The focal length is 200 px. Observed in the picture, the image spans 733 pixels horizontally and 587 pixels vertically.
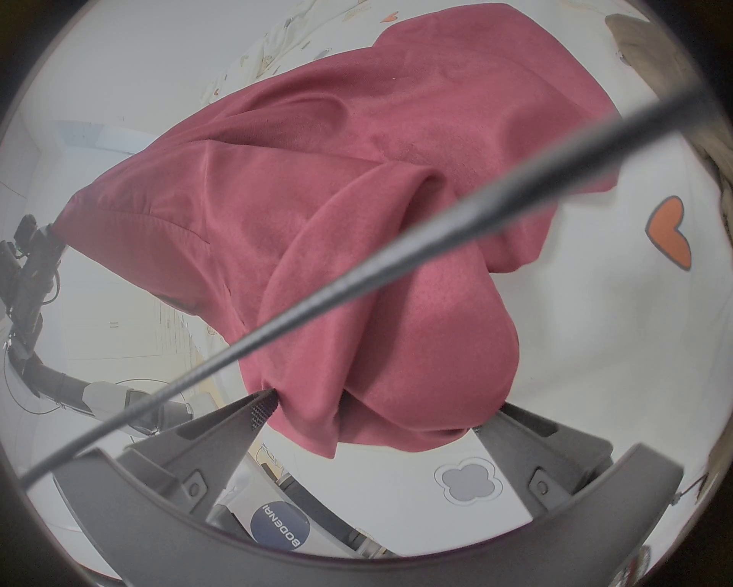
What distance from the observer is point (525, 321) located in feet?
0.281

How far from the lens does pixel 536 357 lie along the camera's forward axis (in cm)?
8.1

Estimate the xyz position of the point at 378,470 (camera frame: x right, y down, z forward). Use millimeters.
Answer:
(10, 147, 132)

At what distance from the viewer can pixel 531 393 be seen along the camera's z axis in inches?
3.15

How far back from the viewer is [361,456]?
0.466 feet

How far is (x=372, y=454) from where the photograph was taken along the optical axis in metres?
0.136

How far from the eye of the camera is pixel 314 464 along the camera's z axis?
0.583 ft

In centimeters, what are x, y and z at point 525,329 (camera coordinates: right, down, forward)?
(8.3, 1.9, 8.5)

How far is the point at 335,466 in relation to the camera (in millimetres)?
159

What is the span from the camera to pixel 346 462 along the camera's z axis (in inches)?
5.94

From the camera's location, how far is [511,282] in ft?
0.298

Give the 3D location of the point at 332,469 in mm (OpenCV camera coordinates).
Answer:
(-34, 180, 161)
